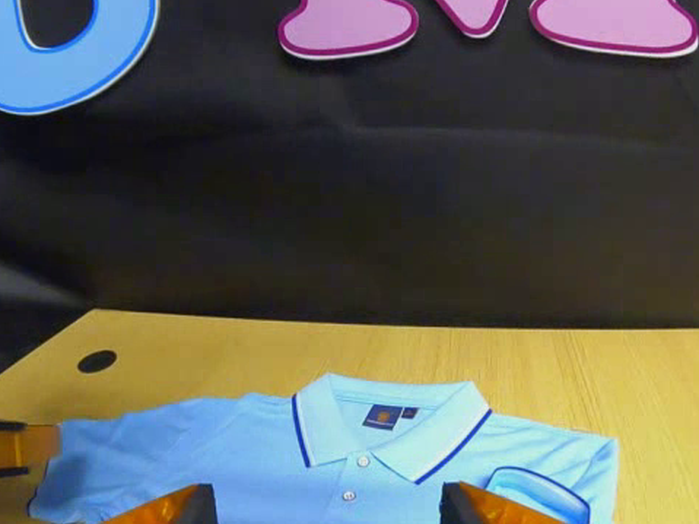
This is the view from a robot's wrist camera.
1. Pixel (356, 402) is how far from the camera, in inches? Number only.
16.2
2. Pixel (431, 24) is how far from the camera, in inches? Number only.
12.5
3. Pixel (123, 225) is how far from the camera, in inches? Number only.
19.8
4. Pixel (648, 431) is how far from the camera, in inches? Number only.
12.3
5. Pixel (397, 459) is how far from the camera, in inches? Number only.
12.9
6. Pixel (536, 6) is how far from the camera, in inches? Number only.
11.4
